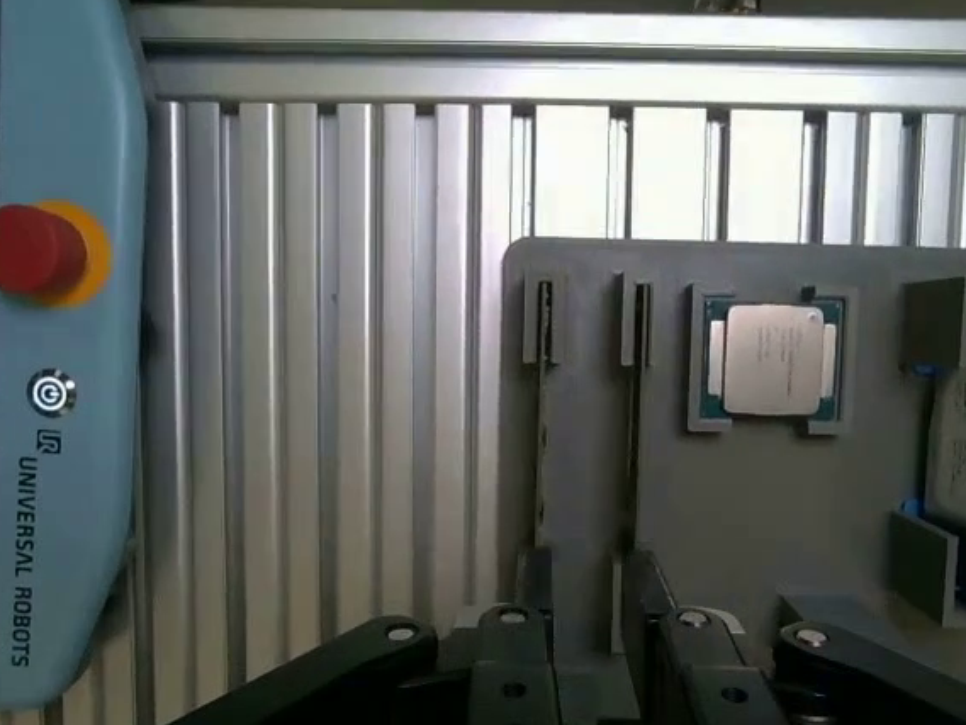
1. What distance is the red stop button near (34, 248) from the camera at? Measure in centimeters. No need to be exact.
22
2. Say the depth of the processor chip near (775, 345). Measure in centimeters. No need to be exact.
26
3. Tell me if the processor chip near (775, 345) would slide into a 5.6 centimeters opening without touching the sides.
Yes.
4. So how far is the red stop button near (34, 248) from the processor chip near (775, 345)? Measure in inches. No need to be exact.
10
